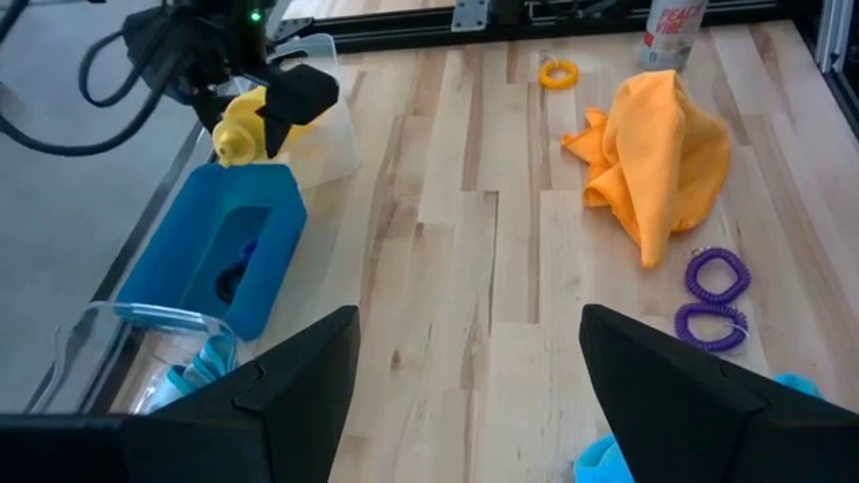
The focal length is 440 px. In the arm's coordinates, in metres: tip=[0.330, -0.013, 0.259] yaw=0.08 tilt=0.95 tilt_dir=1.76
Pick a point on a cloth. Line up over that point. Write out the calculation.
Cloth: pixel (654, 146)
Spot straight below the gripper: (505, 465)
Error right in the picture ≈ 0.150 m
Error up in the picture ≈ 0.227 m
Picture right, in the arm's axes = (cos(yaw), sin(yaw)) = (cos(0.08), sin(0.08)) = (0.997, 0.080)
Picture up, in the arm's axes = (-sin(yaw), cos(yaw)) = (-0.080, 0.997)
Move = error right × picture right + error up × picture up = 0.150 × (0.997, 0.080) + 0.227 × (-0.080, 0.997) = (0.131, 0.238) m
Goal = tip + move = (0.330, -0.013) + (0.131, 0.238) = (0.461, 0.225) m
Length of the move = √(0.131² + 0.238²) = 0.272 m
Lined up before the move (within 0.02 m)? 0.272 ≥ 0.02, so no
